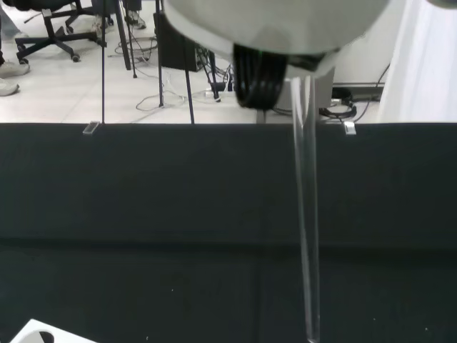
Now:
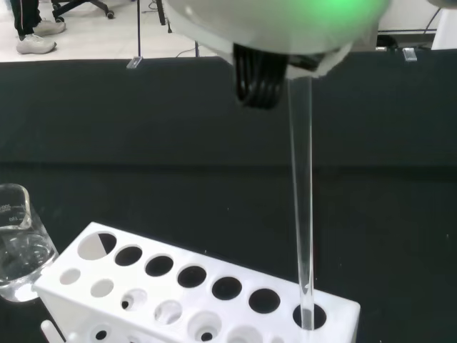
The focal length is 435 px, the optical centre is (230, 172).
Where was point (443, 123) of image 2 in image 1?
[376, 200]
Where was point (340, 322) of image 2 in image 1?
out of view
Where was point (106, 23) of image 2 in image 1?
[72, 66]
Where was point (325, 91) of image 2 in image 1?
[272, 163]
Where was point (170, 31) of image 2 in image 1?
[135, 77]
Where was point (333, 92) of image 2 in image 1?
[279, 165]
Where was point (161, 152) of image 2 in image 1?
[111, 227]
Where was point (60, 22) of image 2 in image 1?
[24, 64]
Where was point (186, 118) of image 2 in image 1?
[139, 190]
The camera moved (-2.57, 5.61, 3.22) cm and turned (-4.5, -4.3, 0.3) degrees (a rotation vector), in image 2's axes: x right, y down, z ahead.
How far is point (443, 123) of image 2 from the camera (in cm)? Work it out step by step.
Match in image 1: (376, 200)
Lens distortion: small
Corrected for the turn = (376, 200) rotated by (4.5, 4.3, -0.3) degrees = (413, 165)
Parallax in y = 165 - 123 = 42 px
Pixels from centre = 165 - 172 = -7 px
Depth = (focal length * move down - pixels from centre * move ahead) / parallax = (435 * 5.61 - (-7) * 3.22) / 42 = (2440.35 - (-22.54)) / 42 = 2462.89 / 42 = 58.6 cm
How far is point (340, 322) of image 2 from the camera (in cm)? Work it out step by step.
Match in image 1: out of view, so can't triangulate
Depth by eye ~ 28.1 cm
